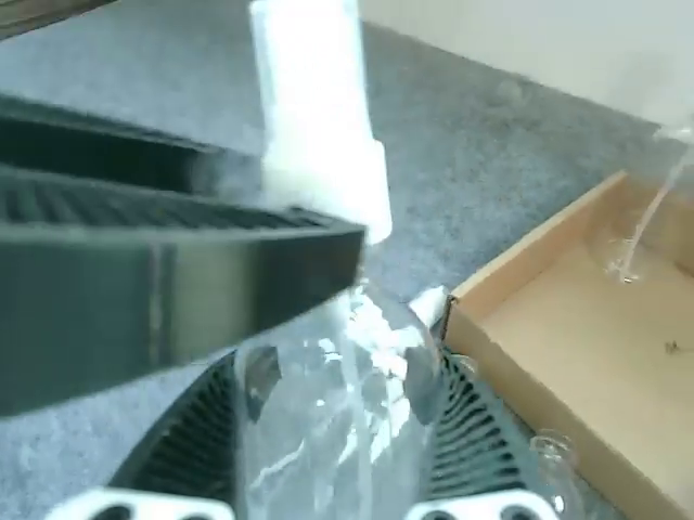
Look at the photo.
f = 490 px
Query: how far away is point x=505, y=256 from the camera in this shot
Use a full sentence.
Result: Measured from the camera, point x=505, y=256 is 24.9 centimetres away.
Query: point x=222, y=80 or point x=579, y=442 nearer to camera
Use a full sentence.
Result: Of point x=222, y=80 and point x=579, y=442, the camera is closer to point x=579, y=442.
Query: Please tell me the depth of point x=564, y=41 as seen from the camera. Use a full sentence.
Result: Looking through the camera, point x=564, y=41 is about 40.7 centimetres away.
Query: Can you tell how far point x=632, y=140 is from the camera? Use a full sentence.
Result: The photo places point x=632, y=140 at a depth of 37.9 centimetres.
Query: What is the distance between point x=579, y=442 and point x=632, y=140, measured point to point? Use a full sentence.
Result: The distance separating point x=579, y=442 and point x=632, y=140 is roughly 27.0 centimetres.
